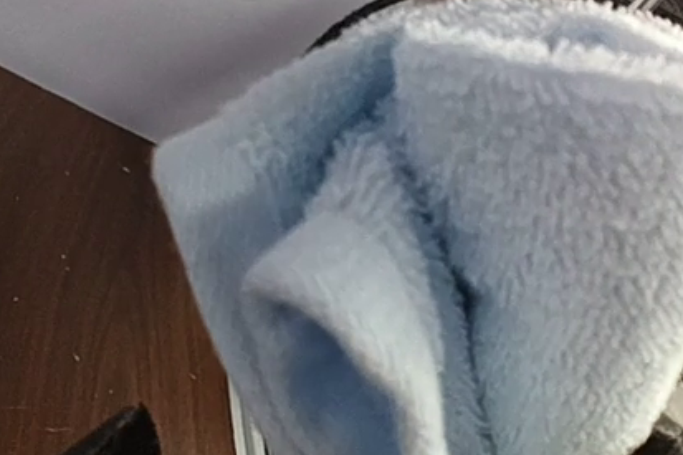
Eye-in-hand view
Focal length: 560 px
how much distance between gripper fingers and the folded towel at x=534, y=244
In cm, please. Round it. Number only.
6
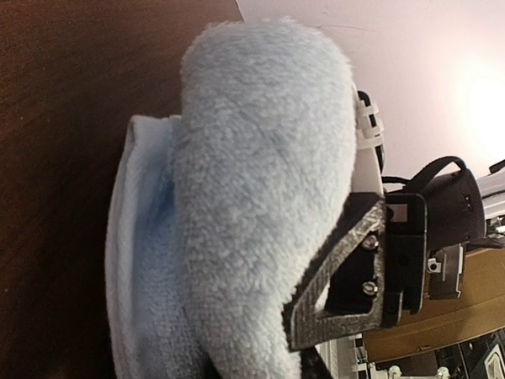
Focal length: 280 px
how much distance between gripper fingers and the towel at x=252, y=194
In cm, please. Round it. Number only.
6
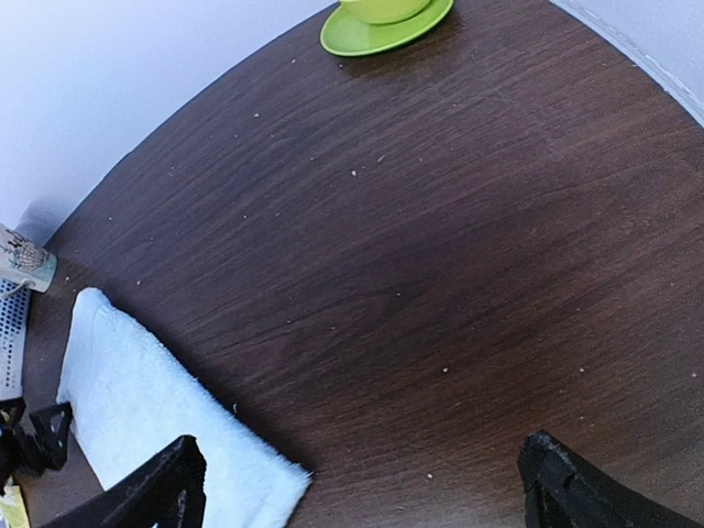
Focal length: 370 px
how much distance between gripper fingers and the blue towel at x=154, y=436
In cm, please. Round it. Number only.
25
